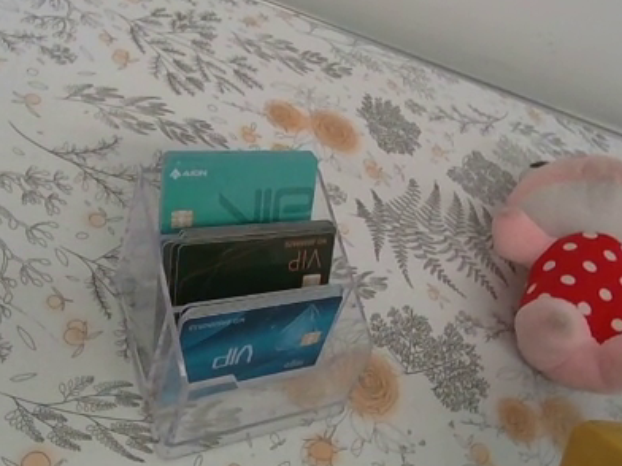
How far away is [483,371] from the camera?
40.6 centimetres

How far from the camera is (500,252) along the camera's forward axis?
45.0 centimetres

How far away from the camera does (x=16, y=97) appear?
0.348 meters

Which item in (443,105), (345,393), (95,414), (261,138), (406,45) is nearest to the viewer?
(95,414)

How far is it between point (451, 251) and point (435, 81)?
0.638 feet

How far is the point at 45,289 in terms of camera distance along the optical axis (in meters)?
0.294

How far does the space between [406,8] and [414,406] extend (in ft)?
1.324

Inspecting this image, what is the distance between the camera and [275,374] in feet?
1.044

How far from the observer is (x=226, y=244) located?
0.285 m

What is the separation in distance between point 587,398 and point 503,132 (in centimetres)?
25.0

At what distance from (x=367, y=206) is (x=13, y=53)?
9.90 inches

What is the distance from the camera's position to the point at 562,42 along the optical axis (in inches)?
26.11

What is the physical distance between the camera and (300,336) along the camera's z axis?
31.0 centimetres

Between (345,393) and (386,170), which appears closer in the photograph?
(345,393)

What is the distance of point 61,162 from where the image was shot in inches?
13.34

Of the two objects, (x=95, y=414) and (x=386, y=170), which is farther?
(x=386, y=170)

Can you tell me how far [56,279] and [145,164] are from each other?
0.319ft

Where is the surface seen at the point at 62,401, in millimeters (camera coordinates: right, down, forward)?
(-111, 76, 270)

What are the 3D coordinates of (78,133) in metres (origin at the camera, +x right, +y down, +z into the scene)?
(-0.137, -0.058, 0.355)

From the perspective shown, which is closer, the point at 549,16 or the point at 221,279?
the point at 221,279

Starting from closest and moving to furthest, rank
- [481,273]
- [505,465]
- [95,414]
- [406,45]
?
1. [95,414]
2. [505,465]
3. [481,273]
4. [406,45]

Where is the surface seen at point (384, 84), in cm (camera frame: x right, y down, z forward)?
(6.1, -12.6, 53.8)

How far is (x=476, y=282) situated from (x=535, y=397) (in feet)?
0.272
